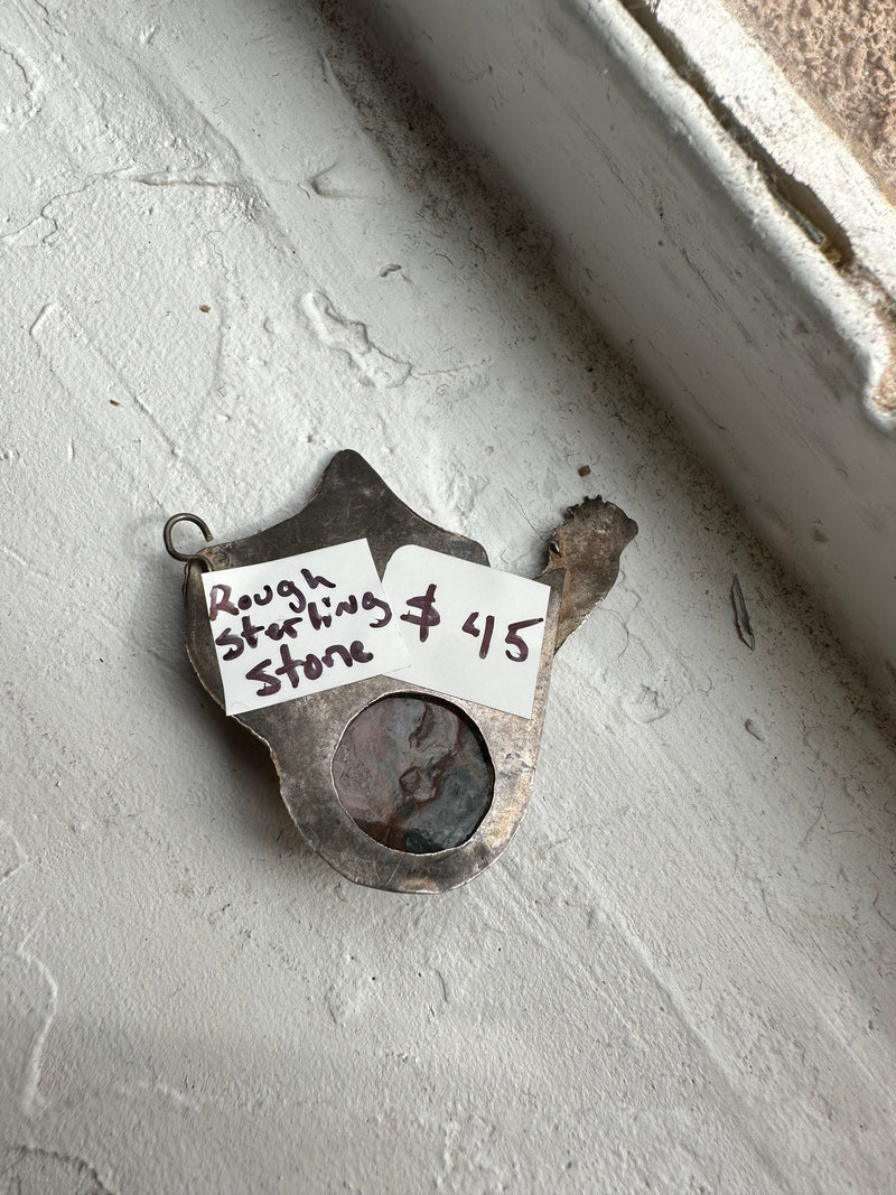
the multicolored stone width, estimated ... 0.02 m
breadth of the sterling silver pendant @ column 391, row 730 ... 0.05 m
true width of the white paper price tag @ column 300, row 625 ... 0.02 m
